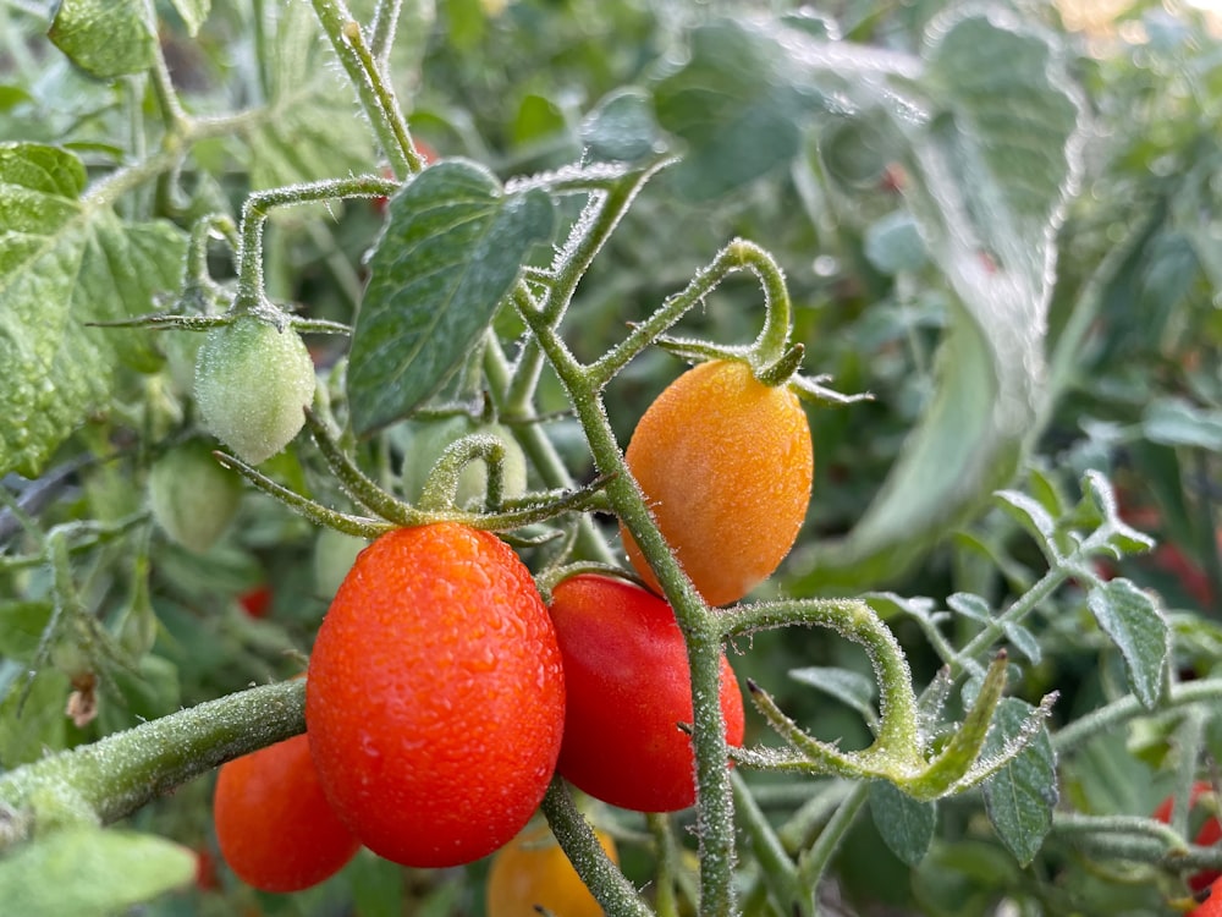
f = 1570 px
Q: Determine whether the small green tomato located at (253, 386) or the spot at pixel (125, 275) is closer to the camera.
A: the small green tomato located at (253, 386)
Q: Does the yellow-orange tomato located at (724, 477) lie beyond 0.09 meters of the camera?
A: yes
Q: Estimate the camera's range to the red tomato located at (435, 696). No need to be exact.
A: 0.17 meters
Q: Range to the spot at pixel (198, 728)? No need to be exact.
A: 0.18 meters
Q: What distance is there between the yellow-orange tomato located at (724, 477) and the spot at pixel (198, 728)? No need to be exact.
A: 0.07 meters
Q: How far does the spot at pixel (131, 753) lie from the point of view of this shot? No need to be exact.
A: 0.17 meters
